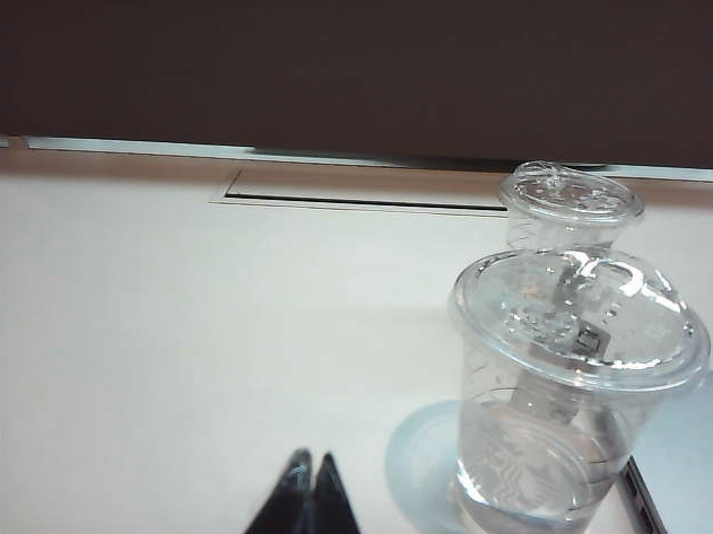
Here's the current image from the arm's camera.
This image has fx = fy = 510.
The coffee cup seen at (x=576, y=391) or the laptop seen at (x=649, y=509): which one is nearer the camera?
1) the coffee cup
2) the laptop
1
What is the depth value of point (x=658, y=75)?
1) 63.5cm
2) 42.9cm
1
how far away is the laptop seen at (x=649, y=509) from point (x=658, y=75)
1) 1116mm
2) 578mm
2
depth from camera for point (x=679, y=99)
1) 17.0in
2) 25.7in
2
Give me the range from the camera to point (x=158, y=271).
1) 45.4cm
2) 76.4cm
1
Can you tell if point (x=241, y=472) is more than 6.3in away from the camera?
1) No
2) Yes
2
